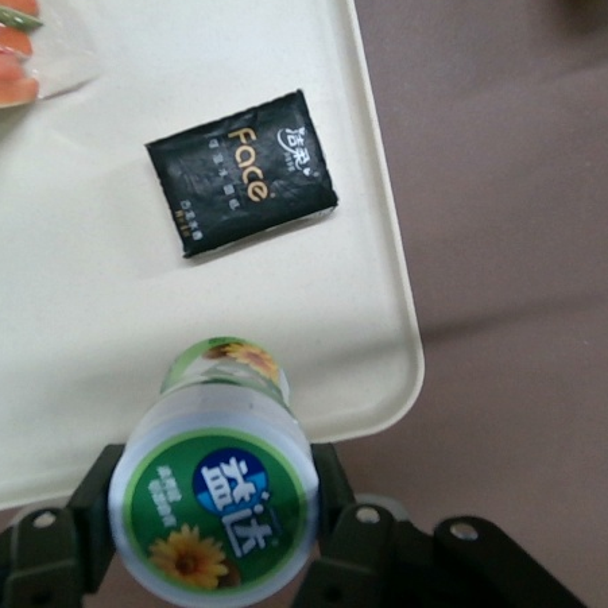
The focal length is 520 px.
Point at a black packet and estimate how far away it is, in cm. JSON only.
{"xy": [239, 174], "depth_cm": 22.6}
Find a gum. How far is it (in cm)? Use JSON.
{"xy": [210, 500], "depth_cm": 12.7}
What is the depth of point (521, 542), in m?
0.274
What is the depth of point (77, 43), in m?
0.248
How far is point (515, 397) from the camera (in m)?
0.265
